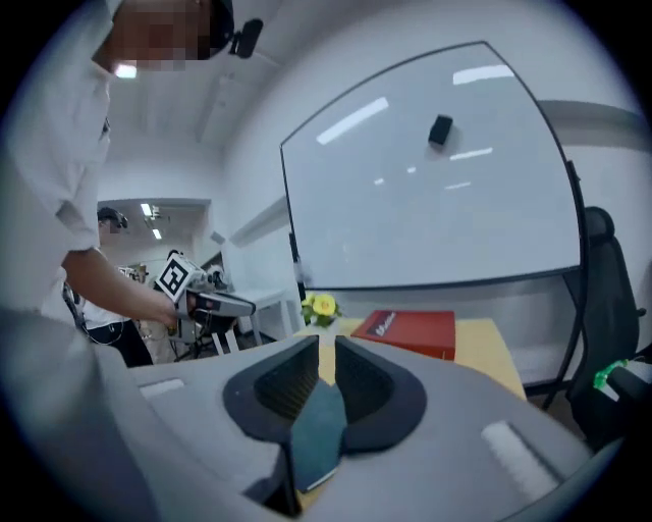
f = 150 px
Does point (364, 147) appear deeper in the image than the red book @ (408, 331)? Yes or no?
=> yes
Does point (200, 179) appear deeper in the image than point (262, 161)? Yes or no?
=> yes
Does point (434, 220) appear deeper in the image than point (187, 197)? Yes or no?
=> no
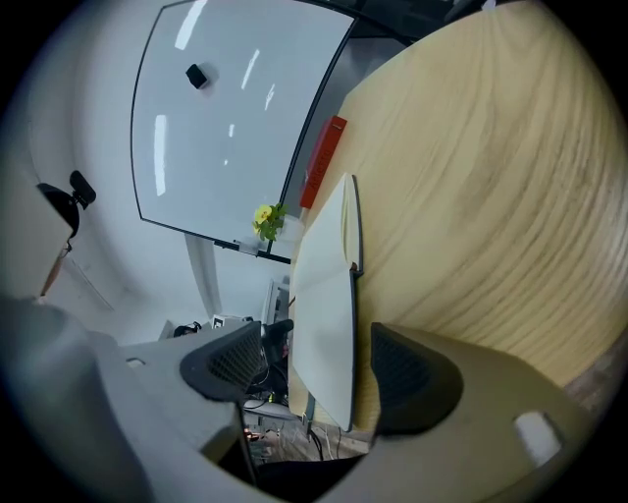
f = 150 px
Does the notebook @ (325, 314) appear deeper in the image than point (271, 354)? Yes or no?
=> no
Does point (405, 297) appear deeper in the image than point (305, 184)? Yes or no?
=> no
Does point (367, 377) appear deeper in the image than point (203, 290)? Yes or no?
=> no
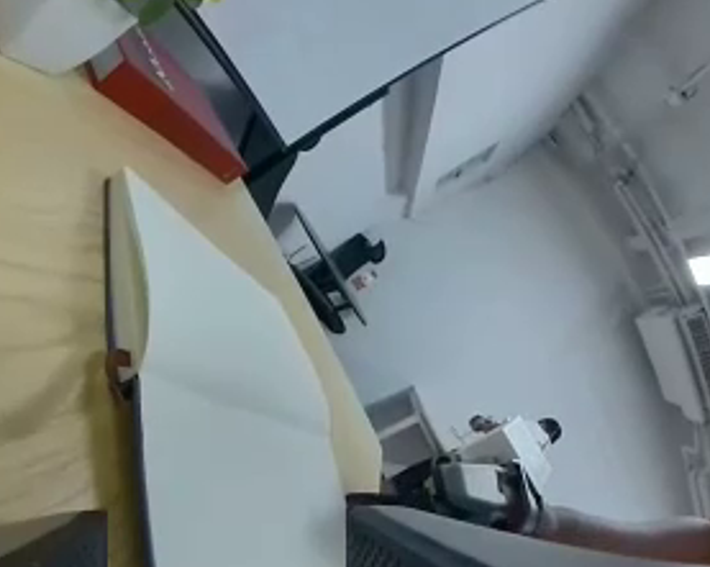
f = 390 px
Does point (324, 139) appear deeper in the image than point (467, 250)? Yes or no?
=> no
Does point (383, 178) appear deeper in the image than the notebook @ (211, 460)? Yes or no?
=> yes
Does point (234, 324) appear deeper in the image than point (593, 170)? Yes or no?
=> no
